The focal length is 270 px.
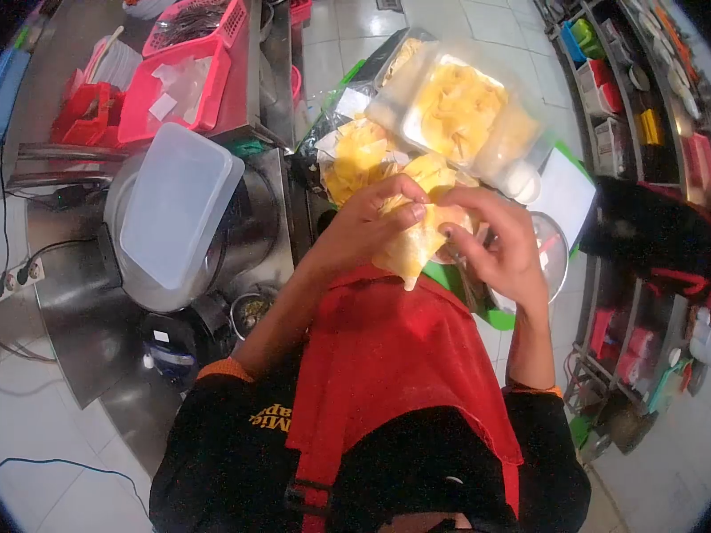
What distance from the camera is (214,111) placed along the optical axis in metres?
0.47

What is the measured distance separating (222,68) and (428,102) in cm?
45.3

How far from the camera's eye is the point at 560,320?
5.192 feet

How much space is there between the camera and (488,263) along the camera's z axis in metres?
0.24

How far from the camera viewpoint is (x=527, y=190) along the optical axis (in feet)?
1.63

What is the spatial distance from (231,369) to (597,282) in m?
1.96

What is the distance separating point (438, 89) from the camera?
1.393ft

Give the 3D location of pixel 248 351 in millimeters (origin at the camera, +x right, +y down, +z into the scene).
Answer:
(-140, 110, 326)

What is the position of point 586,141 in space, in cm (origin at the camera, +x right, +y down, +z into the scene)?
(146.5, -81.9, 112.1)

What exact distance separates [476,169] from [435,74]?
21.0cm

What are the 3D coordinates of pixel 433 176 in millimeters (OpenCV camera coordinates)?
(82, -96, 271)

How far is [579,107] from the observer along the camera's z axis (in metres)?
1.10

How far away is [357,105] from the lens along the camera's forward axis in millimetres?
518

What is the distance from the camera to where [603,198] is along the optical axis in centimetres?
108.8

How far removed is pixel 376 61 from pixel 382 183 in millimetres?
434

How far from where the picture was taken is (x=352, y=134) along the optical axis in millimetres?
510
